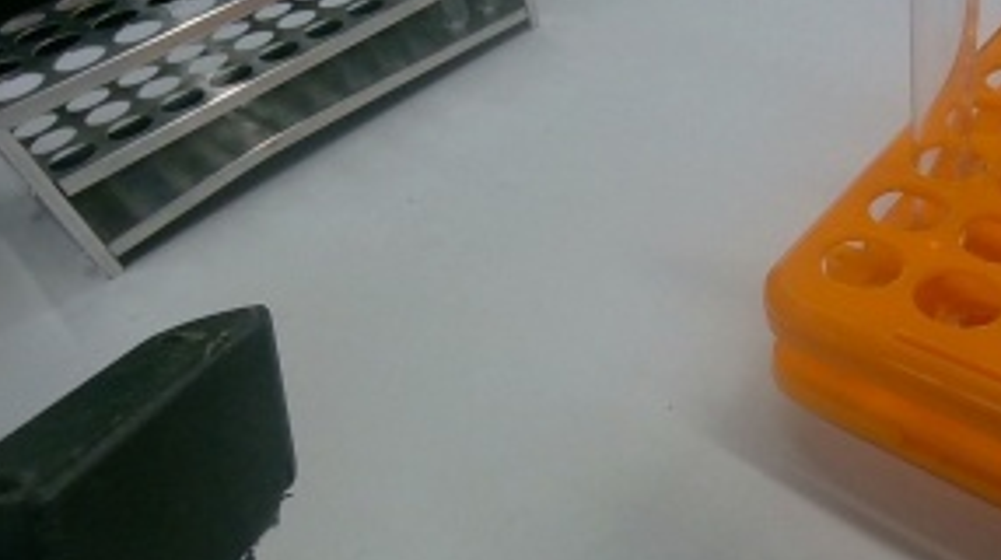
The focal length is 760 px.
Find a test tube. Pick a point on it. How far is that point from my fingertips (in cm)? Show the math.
Where the fingertips would meet: at (667, 380), depth ~ 11.2 cm
Test tube: at (946, 99), depth ~ 18.0 cm
Ahead = object depth - fingertip depth = 18.0 - 11.2 = 6.8 cm
Right of the fingertips ~ 7.2 cm
Down from the fingertips ~ -6.3 cm
Straight-line distance = sqrt(ahead**2 + right**2 + down**2) = sqrt(6.8**2 + 7.2**2 + (-6.3)**2) = 11.7 cm
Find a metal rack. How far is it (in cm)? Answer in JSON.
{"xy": [194, 78], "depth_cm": 31.7}
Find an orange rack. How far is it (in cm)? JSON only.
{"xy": [925, 288], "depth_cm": 16.5}
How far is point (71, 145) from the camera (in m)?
0.293
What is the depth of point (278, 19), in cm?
34.1
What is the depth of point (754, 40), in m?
0.358
